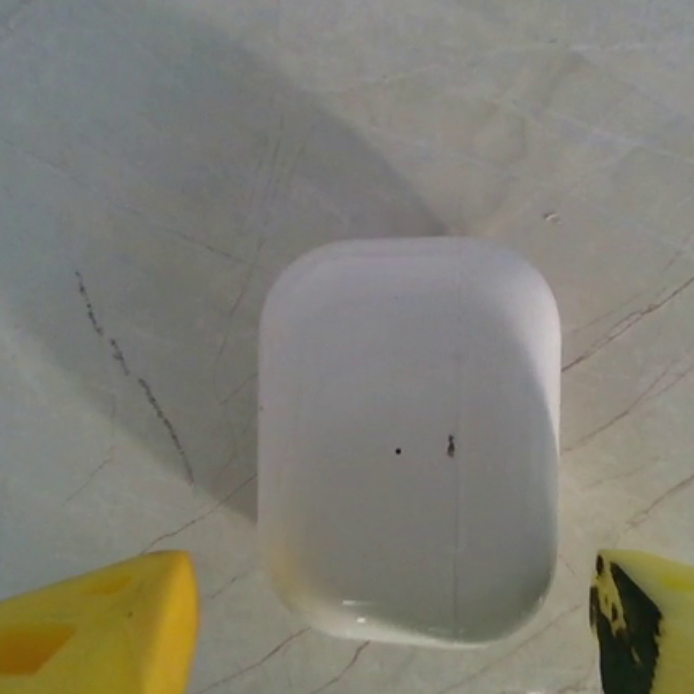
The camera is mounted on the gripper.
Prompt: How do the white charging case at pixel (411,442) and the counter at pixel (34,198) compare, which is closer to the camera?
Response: The white charging case.

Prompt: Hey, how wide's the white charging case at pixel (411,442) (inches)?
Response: Approx. 1.5 inches.

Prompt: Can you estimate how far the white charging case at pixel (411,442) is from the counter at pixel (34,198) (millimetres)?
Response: Approx. 85 millimetres.

